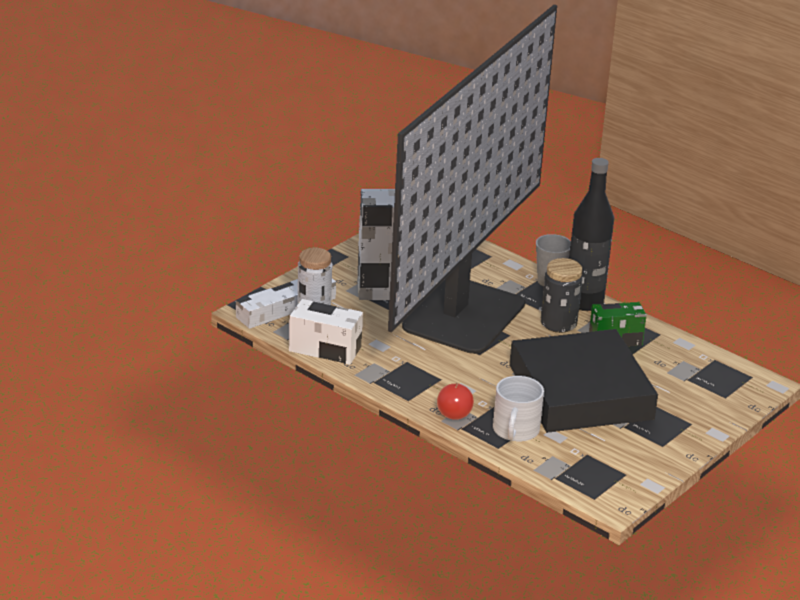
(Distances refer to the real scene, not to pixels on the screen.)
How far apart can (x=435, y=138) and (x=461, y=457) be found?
1.784 feet

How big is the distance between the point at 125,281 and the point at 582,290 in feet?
6.739

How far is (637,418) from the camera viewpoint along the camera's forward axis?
10.994 feet

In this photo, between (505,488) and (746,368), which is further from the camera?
(505,488)

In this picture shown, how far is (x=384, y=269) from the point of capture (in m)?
3.617

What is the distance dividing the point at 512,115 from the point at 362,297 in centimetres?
44.9

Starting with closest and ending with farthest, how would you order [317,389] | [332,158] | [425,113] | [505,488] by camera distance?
1. [425,113]
2. [505,488]
3. [317,389]
4. [332,158]

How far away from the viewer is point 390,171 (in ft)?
19.598

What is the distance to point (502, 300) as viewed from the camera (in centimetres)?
365.3

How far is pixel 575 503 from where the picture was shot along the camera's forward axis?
315.3cm

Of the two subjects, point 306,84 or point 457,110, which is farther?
point 306,84

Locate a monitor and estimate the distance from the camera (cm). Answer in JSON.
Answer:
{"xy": [468, 191], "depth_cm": 344.1}

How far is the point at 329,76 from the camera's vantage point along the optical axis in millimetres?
6524

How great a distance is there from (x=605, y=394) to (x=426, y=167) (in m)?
0.503

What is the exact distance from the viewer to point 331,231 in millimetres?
5645

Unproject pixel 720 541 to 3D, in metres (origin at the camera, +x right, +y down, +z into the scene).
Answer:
(0.751, 0.566, 4.511)

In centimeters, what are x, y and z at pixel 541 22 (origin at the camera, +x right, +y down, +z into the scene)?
(25.9, -50.8, 352.6)

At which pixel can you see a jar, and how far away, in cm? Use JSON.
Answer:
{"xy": [561, 295], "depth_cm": 353.5}

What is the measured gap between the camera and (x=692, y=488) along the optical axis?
15.350ft
